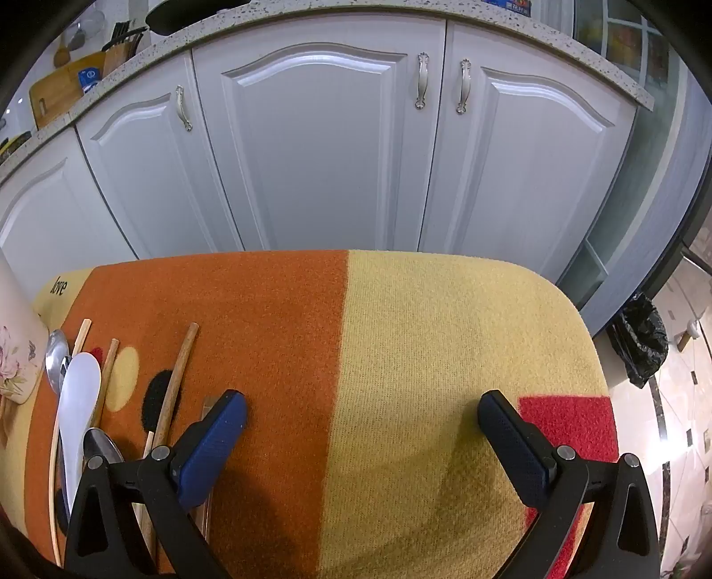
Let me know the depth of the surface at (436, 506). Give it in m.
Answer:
Approx. 0.09 m.
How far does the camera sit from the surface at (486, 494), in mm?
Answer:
Approx. 87 mm.
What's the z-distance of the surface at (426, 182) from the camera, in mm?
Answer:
Approx. 486 mm.
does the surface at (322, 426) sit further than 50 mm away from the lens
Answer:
Yes.
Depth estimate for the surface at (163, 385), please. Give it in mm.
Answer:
Approx. 116 mm.
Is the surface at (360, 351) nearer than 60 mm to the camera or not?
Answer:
No.
